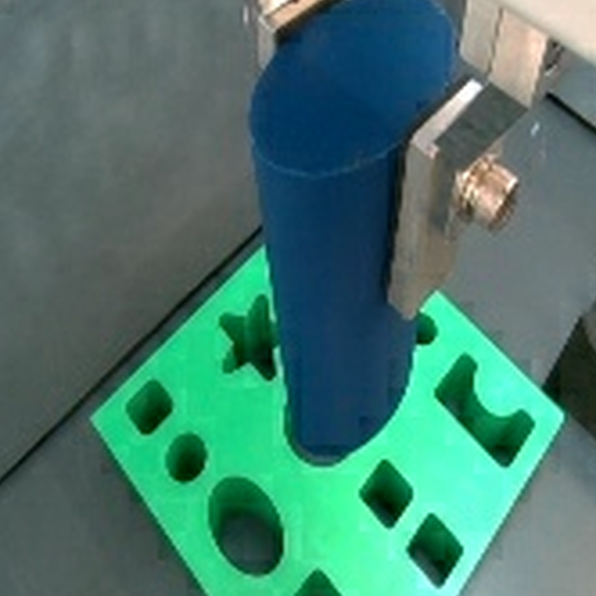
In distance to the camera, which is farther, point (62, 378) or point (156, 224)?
point (156, 224)

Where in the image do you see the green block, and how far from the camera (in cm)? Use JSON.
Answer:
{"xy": [339, 482], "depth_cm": 35.6}

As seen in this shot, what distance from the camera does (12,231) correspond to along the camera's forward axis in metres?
0.416

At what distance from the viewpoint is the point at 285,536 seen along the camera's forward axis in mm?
341

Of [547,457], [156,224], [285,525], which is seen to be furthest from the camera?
[156,224]

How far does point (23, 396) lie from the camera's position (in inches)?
16.12

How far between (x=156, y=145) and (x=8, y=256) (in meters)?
0.127

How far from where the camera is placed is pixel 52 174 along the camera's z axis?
1.424 ft

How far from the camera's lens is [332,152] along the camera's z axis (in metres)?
0.120

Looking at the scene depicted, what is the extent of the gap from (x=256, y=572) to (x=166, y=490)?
76 mm

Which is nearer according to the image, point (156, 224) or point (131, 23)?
point (156, 224)

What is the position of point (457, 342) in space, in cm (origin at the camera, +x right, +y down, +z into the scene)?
(11.5, 2.5, 40.1)

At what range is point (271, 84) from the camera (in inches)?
5.27

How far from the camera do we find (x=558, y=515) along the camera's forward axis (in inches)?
15.46

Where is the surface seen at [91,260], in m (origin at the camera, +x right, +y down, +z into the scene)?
(-0.156, -0.021, 0.434)

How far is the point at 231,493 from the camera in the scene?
373 mm

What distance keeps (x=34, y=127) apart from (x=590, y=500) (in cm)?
46.9

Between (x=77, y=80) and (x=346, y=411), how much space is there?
379 millimetres
